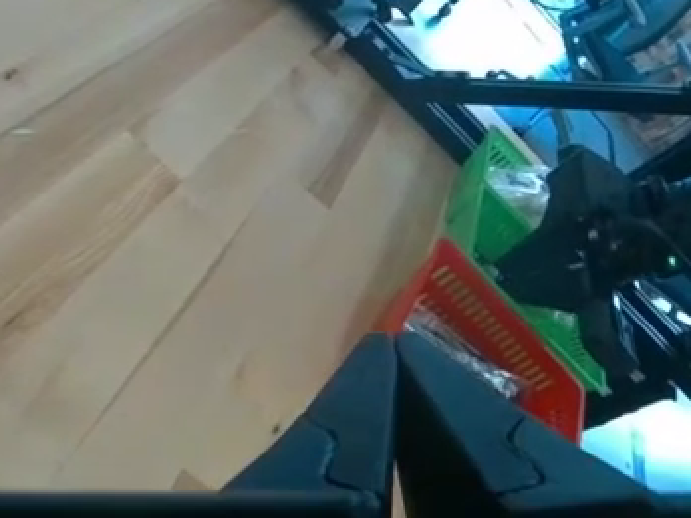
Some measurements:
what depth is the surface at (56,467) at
25.3 cm

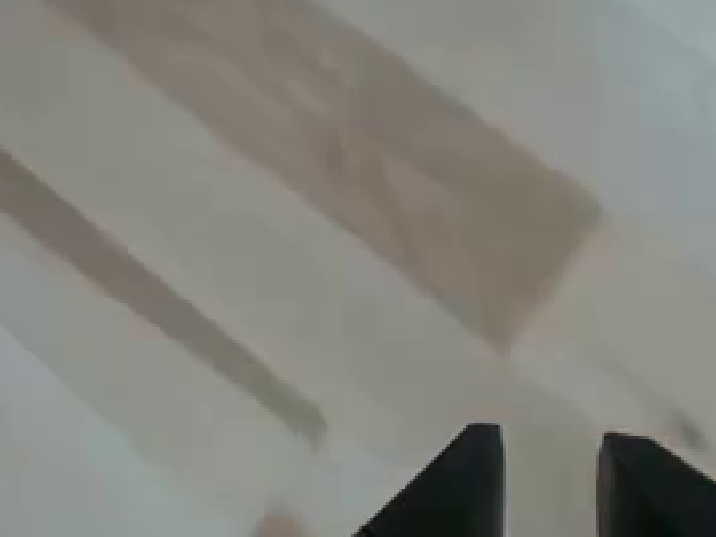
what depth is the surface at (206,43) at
25.8 cm

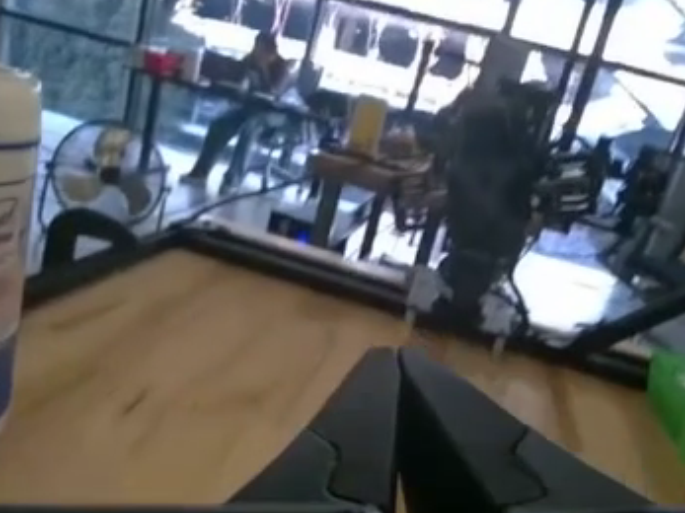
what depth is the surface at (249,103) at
435.1 cm

